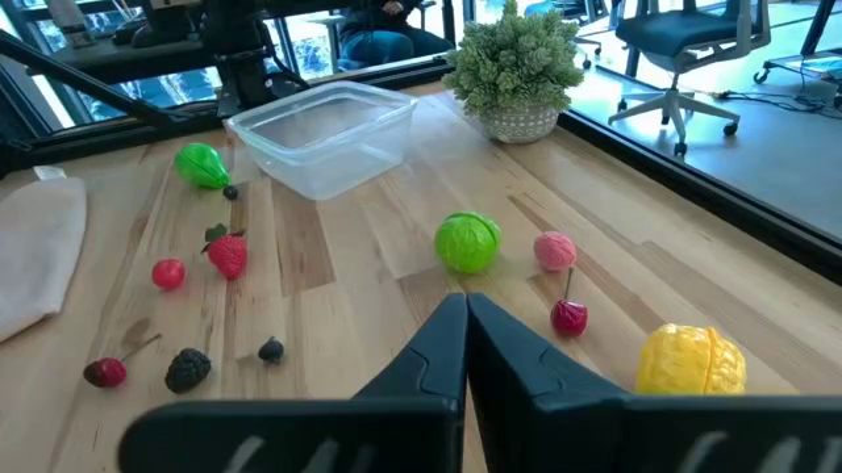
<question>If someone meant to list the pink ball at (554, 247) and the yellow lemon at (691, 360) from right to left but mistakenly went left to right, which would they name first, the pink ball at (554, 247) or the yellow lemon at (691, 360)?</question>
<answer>the pink ball</answer>
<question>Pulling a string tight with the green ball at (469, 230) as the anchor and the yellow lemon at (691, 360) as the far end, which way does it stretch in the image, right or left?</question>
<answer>right</answer>
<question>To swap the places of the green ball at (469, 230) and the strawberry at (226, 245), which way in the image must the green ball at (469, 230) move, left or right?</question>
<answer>left</answer>
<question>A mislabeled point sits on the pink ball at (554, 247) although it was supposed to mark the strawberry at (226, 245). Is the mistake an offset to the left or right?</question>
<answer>right</answer>
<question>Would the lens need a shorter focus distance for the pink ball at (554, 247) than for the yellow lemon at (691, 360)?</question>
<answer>no</answer>
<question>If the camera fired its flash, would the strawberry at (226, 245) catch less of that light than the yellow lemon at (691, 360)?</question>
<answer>yes</answer>
